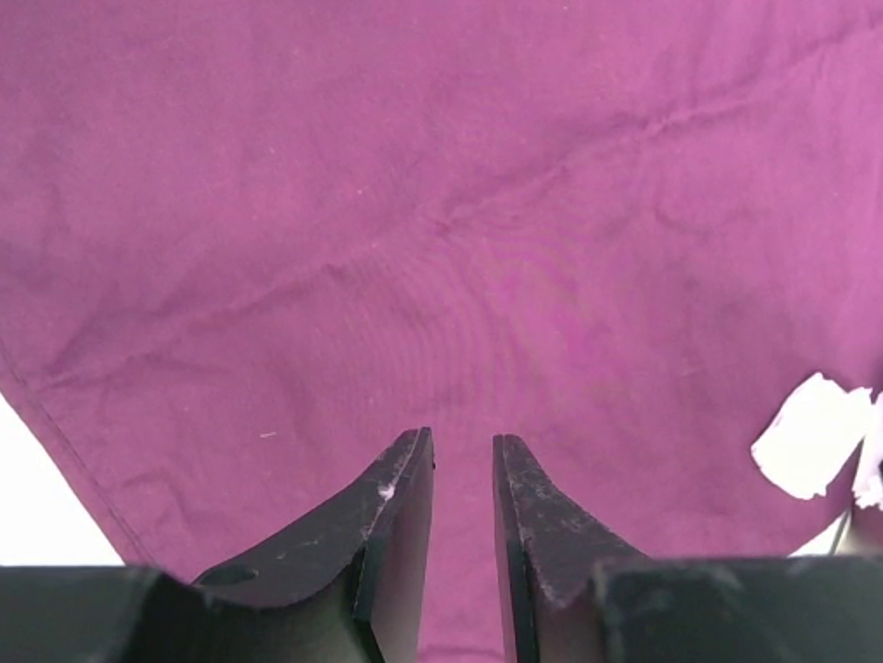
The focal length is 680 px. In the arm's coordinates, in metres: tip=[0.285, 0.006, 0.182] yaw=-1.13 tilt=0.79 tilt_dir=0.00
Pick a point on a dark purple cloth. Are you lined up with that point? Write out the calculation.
Dark purple cloth: pixel (280, 203)
Spot straight below the gripper: (322, 336)
Offset right in the picture ≈ -0.016 m
Offset up in the picture ≈ 0.058 m
Picture right, in the arm's axes = (cos(yaw), sin(yaw)) = (cos(-1.13), sin(-1.13)) = (0.427, -0.904)
Picture up, in the arm's axes = (-sin(yaw), cos(yaw)) = (0.904, 0.427)
Move = offset right × picture right + offset up × picture up = -0.016 × (0.427, -0.904) + 0.058 × (0.904, 0.427) = (0.046, 0.039) m
Target = tip + move = (0.285, 0.006) + (0.046, 0.039) = (0.331, 0.045) m
Distance to move = √(0.046² + 0.039²) = 0.060 m
Lined up (within 0.02 m)? 0.060 ≥ 0.02, so no
